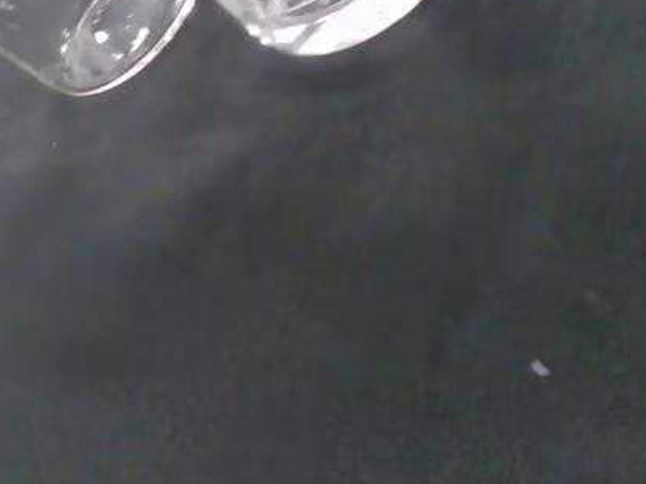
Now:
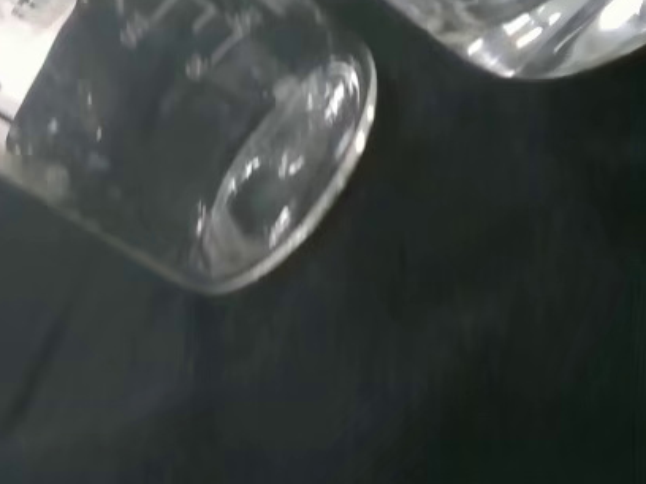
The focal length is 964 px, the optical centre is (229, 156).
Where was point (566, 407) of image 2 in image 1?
[275, 195]
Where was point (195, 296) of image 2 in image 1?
[56, 92]
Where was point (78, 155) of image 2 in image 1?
out of view
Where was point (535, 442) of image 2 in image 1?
[257, 212]
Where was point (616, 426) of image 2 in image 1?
[297, 207]
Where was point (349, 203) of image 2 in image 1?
[174, 45]
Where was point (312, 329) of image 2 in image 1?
[140, 131]
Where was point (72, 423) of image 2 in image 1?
out of view
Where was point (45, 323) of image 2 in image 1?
out of view
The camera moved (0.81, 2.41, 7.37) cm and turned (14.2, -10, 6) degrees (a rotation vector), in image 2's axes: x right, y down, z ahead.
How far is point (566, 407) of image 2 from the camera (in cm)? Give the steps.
Match in image 1: (275, 195)
Lens distortion: small
With the camera's turn undone = (275, 195) rotated by (-14.2, 10, -6) degrees = (470, 431)
Shift in x = 470 - 566 = -96 px
Pixels from centre = 470 - 229 = 241 px
Depth = (focal length * move right - pixels from centre * move ahead) / shift = (964 * 0.81 - 241 * 7.37) / (-96) = (780.84 - 1776.17) / (-96) = -995.33 / (-96) = 10.4 cm
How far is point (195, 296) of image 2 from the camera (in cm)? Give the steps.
Match in image 1: (56, 92)
Lens distortion: small
With the camera's turn undone = (56, 92) rotated by (-14.2, 10, -6) degrees = (232, 342)
Shift in y = 342 - 296 = 46 px
Pixels from centre = 342 - 156 = 186 px
Depth = (focal length * move down - pixels from centre * move ahead) / shift = (964 * 2.41 - 186 * 7.37) / 46 = (2323.24 - 1370.82) / 46 = 952.42 / 46 = 20.7 cm
